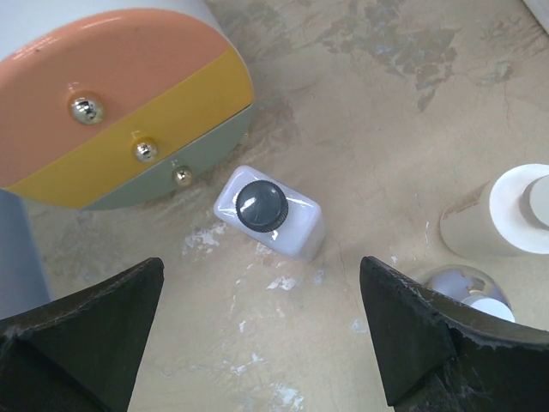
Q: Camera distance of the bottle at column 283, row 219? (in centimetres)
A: 23.3
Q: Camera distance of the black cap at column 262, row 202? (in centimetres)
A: 22.7
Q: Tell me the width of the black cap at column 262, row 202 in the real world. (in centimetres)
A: 3.5
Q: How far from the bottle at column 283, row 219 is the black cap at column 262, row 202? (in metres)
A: 0.020
